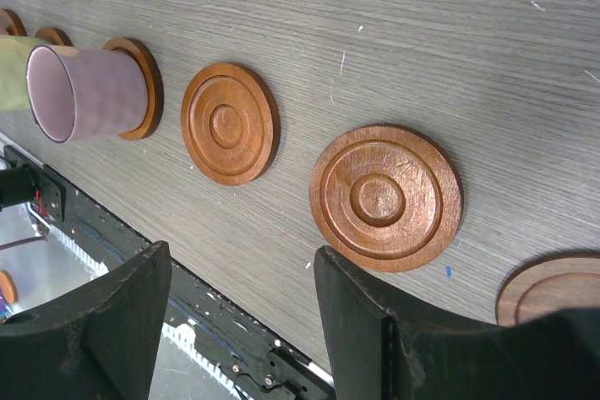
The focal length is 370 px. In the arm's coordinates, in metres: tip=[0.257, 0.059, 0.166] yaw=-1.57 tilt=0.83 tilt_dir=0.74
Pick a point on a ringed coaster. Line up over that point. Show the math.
Ringed coaster: at (128, 46)
Where the gripper would land: (367, 182)
Gap right in the picture ≈ -0.260 m
Gap up in the picture ≈ 0.110 m
Picture right, in the arm's axes = (cos(yaw), sin(yaw)) = (cos(-1.57), sin(-1.57)) = (0.001, -1.000)
Picture up, in the arm's axes = (-sin(yaw), cos(yaw)) = (1.000, 0.001)
Move = gap right × picture right + gap up × picture up = -0.260 × (0.001, -1.000) + 0.110 × (1.000, 0.001) = (0.110, 0.260) m
New position = tip + move = (0.257, 0.059) + (0.110, 0.260) = (0.367, 0.319) m
Distance to move = √(0.110² + 0.260²) = 0.282 m
Lined up before moving (within 0.02 m)? 0.282 ≥ 0.02, so no
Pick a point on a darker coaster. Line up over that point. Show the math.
Darker coaster: at (230, 112)
Where the gripper would land: (367, 182)
Gap right in the picture ≈ -0.130 m
Gap up in the picture ≈ 0.046 m
Picture right, in the arm's axes = (cos(yaw), sin(yaw)) = (cos(-1.57), sin(-1.57)) = (0.001, -1.000)
Picture up, in the arm's axes = (-sin(yaw), cos(yaw)) = (1.000, 0.001)
Move = gap right × picture right + gap up × picture up = -0.130 × (0.001, -1.000) + 0.046 × (1.000, 0.001) = (0.046, 0.130) m
New position = tip + move = (0.257, 0.059) + (0.046, 0.130) = (0.303, 0.189) m
Distance to move = √(0.046² + 0.130²) = 0.138 m
Lined up before moving (within 0.02 m)? 0.138 ≥ 0.02, so no
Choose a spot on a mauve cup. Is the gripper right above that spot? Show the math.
Mauve cup: at (88, 93)
Where the gripper would land: (367, 182)
Gap right in the picture ≈ -0.234 m
Gap up in the picture ≈ 0.062 m
Picture right, in the arm's axes = (cos(yaw), sin(yaw)) = (cos(-1.57), sin(-1.57)) = (0.001, -1.000)
Picture up, in the arm's axes = (-sin(yaw), cos(yaw)) = (1.000, 0.001)
Move = gap right × picture right + gap up × picture up = -0.234 × (0.001, -1.000) + 0.062 × (1.000, 0.001) = (0.062, 0.234) m
New position = tip + move = (0.257, 0.059) + (0.062, 0.234) = (0.319, 0.293) m
Distance to move = √(0.062² + 0.234²) = 0.242 m
Lined up (within 0.02 m)? 0.242 ≥ 0.02, so no
